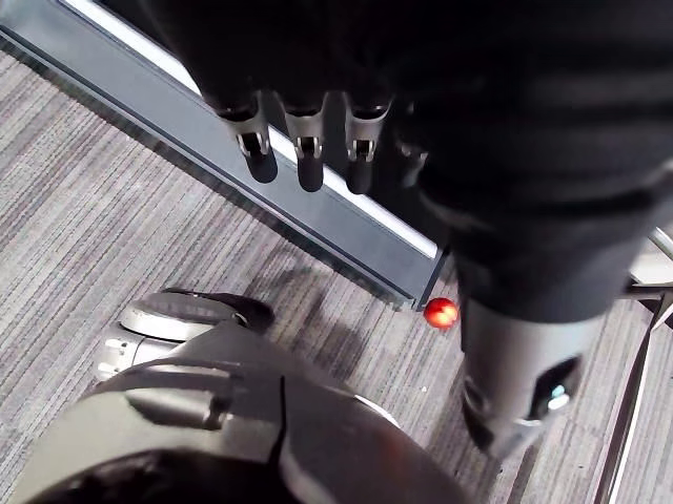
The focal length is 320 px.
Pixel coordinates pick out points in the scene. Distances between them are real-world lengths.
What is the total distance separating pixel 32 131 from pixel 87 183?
0.386 feet

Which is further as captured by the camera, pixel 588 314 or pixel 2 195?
pixel 2 195

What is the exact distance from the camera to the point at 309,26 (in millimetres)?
66

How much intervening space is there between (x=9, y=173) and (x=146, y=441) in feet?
2.04

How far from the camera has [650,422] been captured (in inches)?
27.19

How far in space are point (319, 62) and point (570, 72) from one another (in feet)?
0.17

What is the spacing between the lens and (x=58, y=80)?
521mm

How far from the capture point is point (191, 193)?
55.1 centimetres

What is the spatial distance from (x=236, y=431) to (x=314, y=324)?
460 mm

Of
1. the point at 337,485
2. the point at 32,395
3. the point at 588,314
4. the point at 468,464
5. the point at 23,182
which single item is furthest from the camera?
the point at 468,464

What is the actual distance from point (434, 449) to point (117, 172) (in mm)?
734

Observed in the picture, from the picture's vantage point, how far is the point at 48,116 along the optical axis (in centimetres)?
51.2

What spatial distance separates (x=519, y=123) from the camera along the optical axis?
0.174 feet

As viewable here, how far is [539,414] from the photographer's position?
0.09 metres

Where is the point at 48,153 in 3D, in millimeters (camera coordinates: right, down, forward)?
(-471, -171, 505)

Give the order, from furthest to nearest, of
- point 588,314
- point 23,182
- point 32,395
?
1. point 23,182
2. point 32,395
3. point 588,314

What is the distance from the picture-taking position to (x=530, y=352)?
3.18 inches

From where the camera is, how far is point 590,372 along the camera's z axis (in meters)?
0.70

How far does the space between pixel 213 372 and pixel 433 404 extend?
0.56 metres

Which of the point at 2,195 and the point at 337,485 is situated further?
the point at 2,195

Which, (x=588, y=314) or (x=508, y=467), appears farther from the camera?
(x=508, y=467)

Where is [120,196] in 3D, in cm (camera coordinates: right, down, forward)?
(-36.8, -10.5, 52.3)

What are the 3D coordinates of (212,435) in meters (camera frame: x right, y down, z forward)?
(-0.047, 0.062, 0.114)
